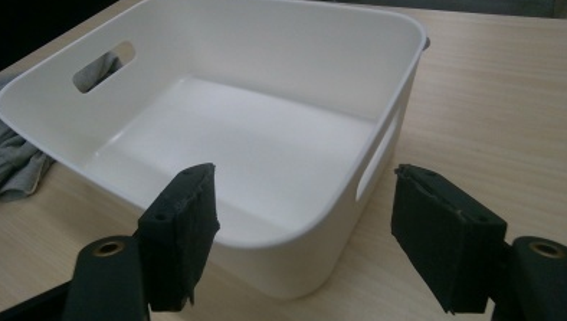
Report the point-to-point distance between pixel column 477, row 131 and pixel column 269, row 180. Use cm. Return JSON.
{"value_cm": 17.9}
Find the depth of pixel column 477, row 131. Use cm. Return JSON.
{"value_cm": 26.6}
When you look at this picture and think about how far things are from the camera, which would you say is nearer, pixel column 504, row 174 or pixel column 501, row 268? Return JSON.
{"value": "pixel column 501, row 268"}
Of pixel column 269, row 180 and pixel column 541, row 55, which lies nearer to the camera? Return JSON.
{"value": "pixel column 269, row 180"}
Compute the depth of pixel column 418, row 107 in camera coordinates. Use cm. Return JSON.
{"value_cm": 29.4}
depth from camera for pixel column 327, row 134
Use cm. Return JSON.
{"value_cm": 27.8}
